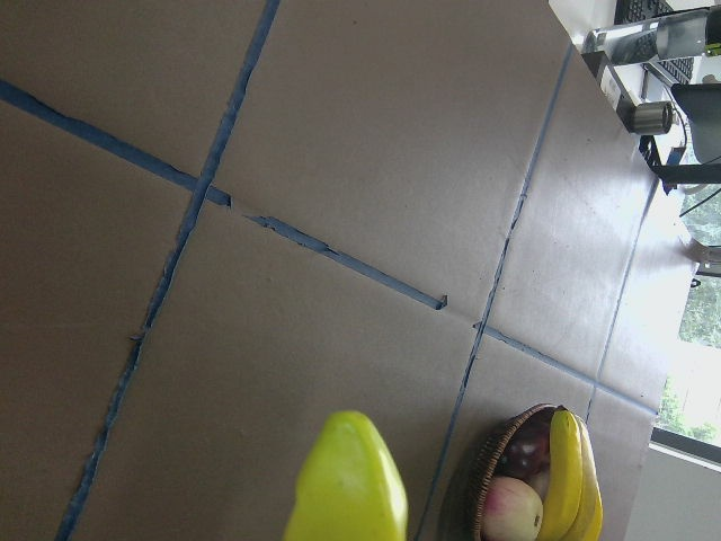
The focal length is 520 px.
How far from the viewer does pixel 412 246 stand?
1.739 ft

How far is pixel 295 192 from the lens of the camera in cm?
42.2

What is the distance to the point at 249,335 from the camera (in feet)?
1.345

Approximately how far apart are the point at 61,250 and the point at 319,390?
0.242 meters

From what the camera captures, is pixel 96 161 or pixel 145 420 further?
pixel 145 420

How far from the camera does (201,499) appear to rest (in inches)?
15.77

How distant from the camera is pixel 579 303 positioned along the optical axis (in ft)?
2.695

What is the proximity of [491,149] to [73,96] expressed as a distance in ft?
1.430

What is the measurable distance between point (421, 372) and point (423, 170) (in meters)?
0.215

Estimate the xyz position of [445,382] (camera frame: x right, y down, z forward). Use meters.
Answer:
(0.097, 0.125, 0.601)

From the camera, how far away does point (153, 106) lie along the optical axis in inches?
13.26

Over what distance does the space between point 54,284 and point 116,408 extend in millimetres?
92

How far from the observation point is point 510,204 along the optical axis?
25.33 inches

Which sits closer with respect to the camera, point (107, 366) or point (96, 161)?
point (96, 161)

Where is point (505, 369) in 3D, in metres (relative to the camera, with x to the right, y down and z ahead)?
(0.189, 0.126, 0.689)

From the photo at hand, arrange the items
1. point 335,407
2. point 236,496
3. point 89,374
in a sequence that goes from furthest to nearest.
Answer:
point 335,407 → point 236,496 → point 89,374

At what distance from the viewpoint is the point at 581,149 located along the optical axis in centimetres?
75.3

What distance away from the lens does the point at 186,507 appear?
1.287 feet

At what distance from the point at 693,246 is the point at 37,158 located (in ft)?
4.291

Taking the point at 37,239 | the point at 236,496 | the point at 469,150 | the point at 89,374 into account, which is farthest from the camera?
the point at 469,150

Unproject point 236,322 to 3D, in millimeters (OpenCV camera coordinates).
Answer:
(-96, 38, 401)

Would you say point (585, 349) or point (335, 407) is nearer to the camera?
point (335, 407)

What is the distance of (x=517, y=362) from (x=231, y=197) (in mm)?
482
